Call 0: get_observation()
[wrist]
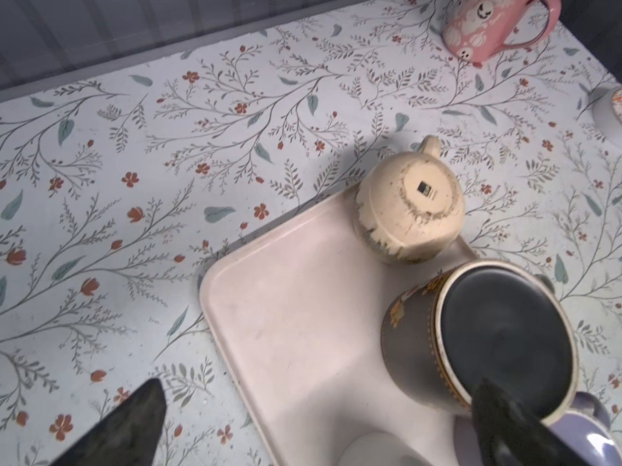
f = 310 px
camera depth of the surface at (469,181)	38.4 centimeters
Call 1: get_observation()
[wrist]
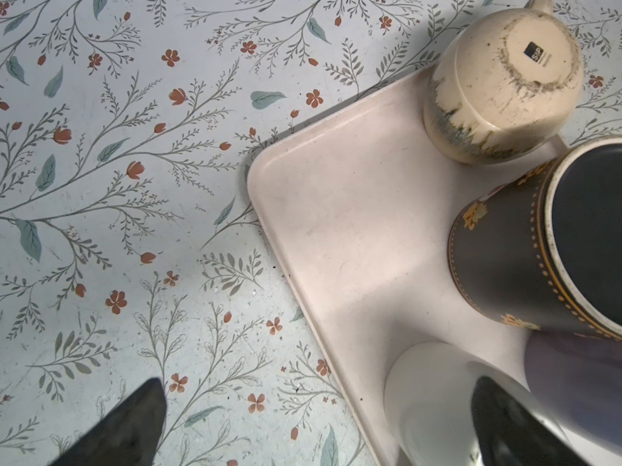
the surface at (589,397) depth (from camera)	19.9 centimeters
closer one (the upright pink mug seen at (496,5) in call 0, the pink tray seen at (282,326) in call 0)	the pink tray
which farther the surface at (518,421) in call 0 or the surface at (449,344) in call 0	the surface at (449,344) in call 0
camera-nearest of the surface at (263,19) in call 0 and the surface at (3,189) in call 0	the surface at (3,189) in call 0
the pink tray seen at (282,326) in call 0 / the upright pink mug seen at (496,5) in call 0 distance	44.0 centimeters
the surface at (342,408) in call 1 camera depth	24.7 centimeters
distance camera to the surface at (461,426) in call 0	28.3 centimeters
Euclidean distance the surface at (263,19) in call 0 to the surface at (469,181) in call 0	36.9 centimeters
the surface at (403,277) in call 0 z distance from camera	33.1 centimeters
